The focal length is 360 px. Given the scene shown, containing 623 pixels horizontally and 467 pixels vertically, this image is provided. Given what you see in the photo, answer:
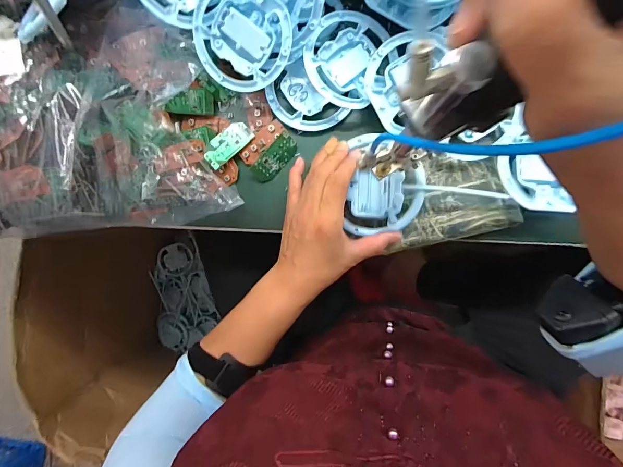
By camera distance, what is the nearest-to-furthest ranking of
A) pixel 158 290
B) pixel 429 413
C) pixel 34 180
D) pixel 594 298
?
pixel 594 298 → pixel 429 413 → pixel 34 180 → pixel 158 290

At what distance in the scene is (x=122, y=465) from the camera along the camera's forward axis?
29.7 cm

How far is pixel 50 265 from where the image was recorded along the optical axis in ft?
2.206

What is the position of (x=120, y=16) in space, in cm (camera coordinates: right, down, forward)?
(-19.9, -22.6, 37.4)

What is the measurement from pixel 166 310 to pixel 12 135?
852 mm

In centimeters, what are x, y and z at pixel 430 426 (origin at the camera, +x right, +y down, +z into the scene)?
(7.3, 11.9, 22.2)

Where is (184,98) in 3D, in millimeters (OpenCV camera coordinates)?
(-146, -156, 413)

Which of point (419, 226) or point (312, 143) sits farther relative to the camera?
point (312, 143)

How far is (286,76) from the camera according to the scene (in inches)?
16.32

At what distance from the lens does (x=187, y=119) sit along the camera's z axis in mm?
430

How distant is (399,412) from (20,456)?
1517mm

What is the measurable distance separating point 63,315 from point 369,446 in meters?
0.756

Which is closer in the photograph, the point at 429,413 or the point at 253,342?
the point at 429,413

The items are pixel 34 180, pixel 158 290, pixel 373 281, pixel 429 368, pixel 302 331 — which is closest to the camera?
pixel 429 368

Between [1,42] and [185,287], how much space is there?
2.865 ft

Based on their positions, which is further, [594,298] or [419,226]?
[419,226]

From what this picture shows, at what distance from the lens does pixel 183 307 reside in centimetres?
113.7

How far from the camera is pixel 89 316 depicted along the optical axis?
2.696 ft

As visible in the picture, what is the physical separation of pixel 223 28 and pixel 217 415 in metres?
0.366

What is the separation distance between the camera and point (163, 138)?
0.413 meters

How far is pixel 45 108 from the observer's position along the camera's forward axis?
13.29 inches

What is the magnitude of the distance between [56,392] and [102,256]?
29.2cm

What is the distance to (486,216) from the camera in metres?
0.384
